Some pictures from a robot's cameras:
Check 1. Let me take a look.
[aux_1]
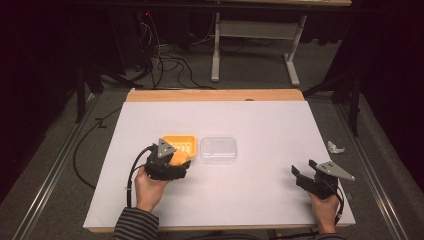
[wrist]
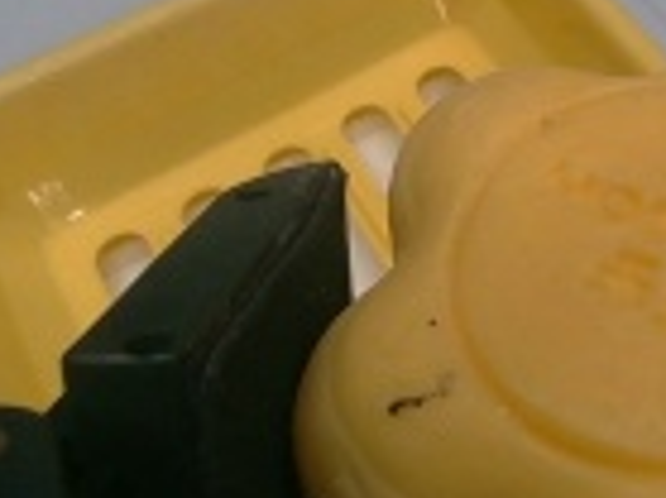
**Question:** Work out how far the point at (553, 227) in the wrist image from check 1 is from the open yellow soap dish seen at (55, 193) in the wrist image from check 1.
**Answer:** ~16.0 centimetres

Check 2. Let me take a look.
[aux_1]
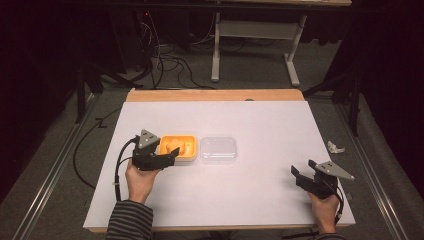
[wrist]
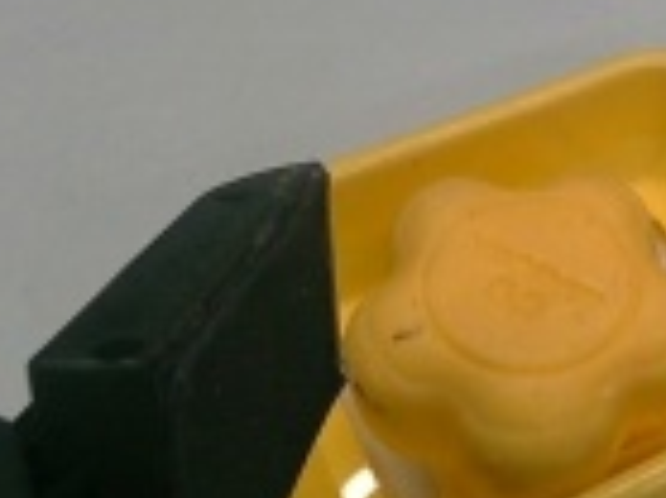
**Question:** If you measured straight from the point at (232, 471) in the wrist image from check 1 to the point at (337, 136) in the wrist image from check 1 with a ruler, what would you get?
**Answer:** 14.5 centimetres or so.

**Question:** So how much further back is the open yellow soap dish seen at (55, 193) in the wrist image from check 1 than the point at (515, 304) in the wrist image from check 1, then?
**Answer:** The open yellow soap dish seen at (55, 193) in the wrist image from check 1 sits 14.7 centimetres further back.

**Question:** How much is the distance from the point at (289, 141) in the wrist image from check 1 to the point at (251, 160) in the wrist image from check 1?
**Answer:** Estimated: 0.8 centimetres.

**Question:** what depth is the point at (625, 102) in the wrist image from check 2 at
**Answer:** The point at (625, 102) in the wrist image from check 2 sits about 22.2 centimetres away.

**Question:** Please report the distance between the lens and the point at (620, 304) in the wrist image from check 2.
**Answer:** That's 17.5 centimetres.

